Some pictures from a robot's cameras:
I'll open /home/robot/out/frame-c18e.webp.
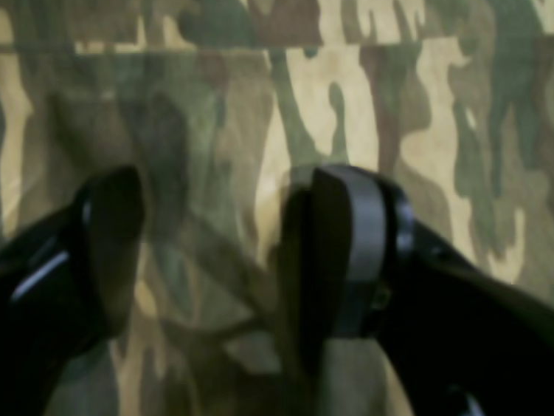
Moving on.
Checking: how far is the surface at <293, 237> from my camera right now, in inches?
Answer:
4.8 inches
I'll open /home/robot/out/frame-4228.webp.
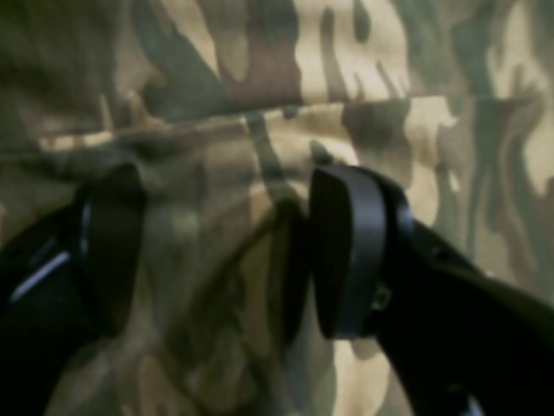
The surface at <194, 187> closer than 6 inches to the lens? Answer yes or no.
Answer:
Yes
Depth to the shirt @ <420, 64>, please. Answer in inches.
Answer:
5.3 inches
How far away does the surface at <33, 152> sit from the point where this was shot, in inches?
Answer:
4.2 inches
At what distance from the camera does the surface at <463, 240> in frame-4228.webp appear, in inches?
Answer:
5.5 inches
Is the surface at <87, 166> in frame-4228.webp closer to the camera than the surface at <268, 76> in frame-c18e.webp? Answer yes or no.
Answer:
Yes
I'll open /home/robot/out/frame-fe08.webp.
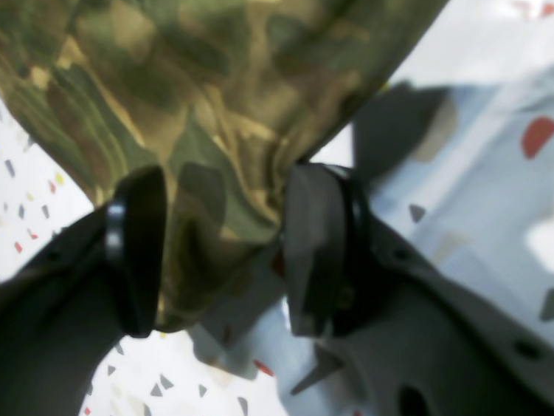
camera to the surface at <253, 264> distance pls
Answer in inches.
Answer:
4.9 inches
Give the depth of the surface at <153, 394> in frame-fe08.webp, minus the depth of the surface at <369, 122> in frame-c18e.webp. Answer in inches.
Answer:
1.7 inches
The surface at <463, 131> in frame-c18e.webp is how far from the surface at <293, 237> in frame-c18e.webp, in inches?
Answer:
2.6 inches
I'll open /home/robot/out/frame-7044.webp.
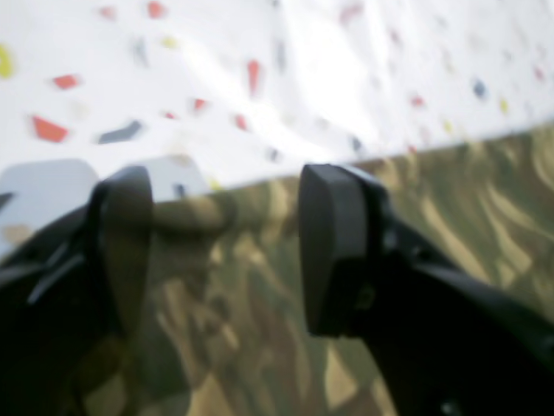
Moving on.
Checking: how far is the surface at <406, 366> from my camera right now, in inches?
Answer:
3.3 inches
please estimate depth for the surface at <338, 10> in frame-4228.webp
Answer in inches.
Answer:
4.9 inches
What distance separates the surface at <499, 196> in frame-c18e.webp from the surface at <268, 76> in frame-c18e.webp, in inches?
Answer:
3.3 inches
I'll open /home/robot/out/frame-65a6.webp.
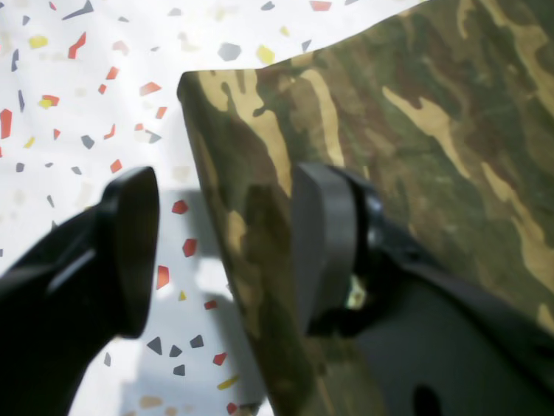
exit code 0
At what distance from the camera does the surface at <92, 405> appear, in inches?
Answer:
8.5 inches
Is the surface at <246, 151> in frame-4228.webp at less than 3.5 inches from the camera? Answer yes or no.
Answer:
No
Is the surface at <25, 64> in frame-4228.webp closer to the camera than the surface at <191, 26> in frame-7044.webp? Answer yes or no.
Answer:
Yes
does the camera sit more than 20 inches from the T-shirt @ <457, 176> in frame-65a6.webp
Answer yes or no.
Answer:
No
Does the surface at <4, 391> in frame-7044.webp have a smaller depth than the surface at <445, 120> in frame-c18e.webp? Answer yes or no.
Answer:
Yes
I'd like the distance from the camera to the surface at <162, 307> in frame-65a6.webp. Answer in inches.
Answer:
8.8 inches
